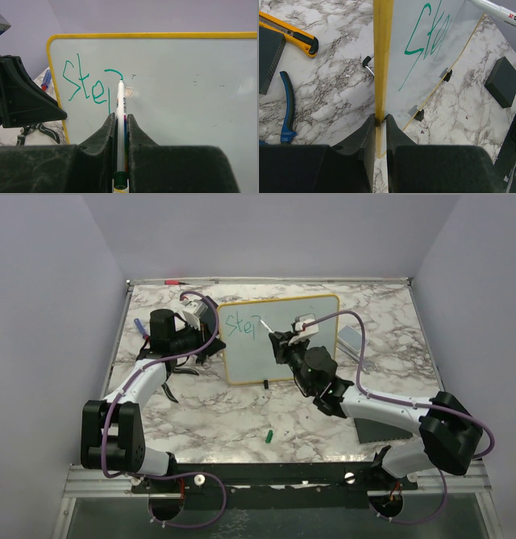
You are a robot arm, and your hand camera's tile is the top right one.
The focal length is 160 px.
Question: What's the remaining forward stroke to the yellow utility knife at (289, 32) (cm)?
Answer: about 17.7 centimeters

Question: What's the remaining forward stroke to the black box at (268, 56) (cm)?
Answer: about 12.0 centimeters

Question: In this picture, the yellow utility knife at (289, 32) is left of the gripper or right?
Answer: left

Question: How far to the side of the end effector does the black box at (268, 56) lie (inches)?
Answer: 7.0 inches to the left

